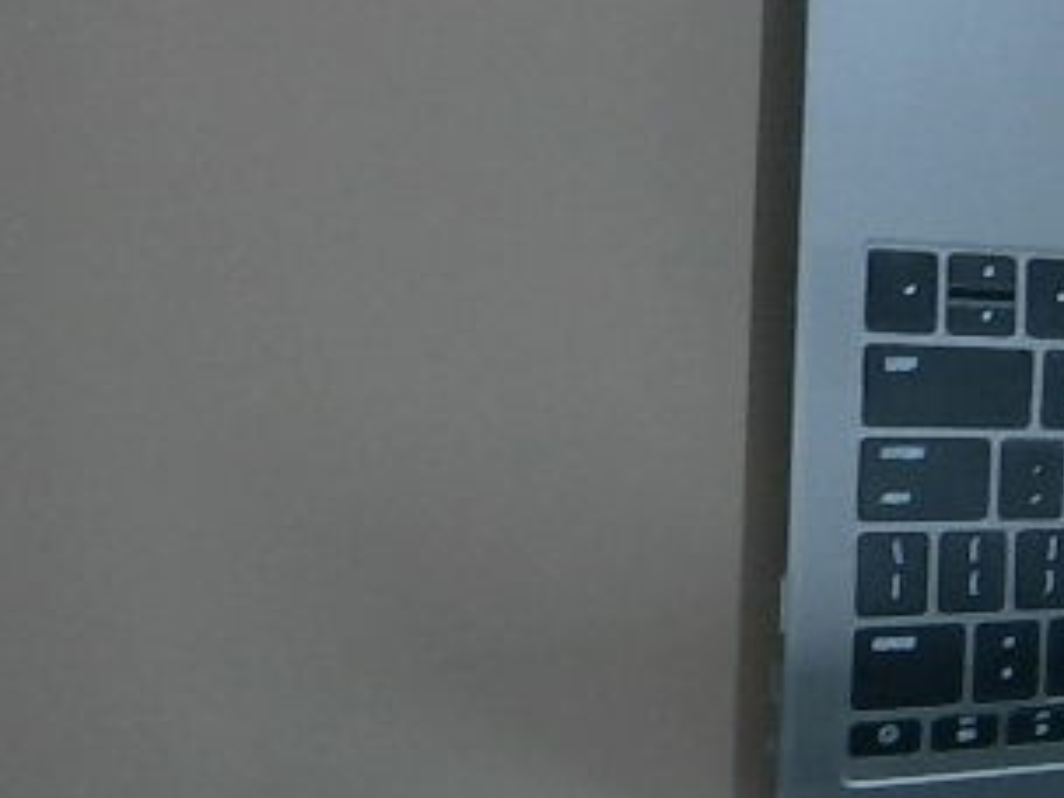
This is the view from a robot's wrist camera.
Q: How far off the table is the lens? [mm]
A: It's 275 mm up.
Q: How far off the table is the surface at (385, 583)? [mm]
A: It's 0 mm up.
